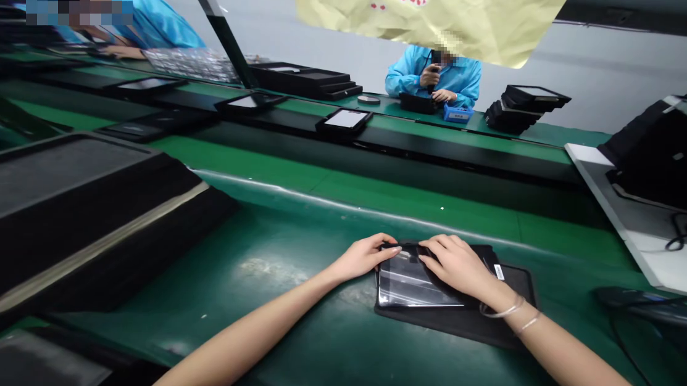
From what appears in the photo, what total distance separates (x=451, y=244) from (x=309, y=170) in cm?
44.2

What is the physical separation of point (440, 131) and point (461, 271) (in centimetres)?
73.8

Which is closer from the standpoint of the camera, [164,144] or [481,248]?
[481,248]

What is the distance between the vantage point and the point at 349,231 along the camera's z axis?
0.404 metres

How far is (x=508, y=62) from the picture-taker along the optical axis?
0.413 feet

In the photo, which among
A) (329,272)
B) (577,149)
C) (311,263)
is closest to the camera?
(329,272)

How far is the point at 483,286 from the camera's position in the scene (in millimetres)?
210

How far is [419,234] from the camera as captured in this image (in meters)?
0.356

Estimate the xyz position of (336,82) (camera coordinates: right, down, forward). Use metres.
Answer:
(-0.023, -0.700, 1.021)

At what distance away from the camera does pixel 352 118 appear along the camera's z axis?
0.801m

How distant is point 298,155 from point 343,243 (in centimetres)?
39.6

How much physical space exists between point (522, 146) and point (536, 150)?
0.174ft

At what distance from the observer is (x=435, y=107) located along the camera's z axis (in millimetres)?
856

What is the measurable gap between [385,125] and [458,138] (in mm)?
305

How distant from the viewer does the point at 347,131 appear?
74.0 centimetres

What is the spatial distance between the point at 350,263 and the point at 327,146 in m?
0.504

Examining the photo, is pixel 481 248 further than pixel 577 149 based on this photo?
No

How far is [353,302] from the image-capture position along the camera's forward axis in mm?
302

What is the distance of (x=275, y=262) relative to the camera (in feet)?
1.259

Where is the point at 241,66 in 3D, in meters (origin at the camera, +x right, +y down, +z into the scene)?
(-0.406, -0.709, 1.019)

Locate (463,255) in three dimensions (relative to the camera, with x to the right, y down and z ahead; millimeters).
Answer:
(169, 119, 242)

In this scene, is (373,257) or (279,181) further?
(279,181)

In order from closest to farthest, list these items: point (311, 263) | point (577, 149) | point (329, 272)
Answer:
point (329, 272)
point (311, 263)
point (577, 149)
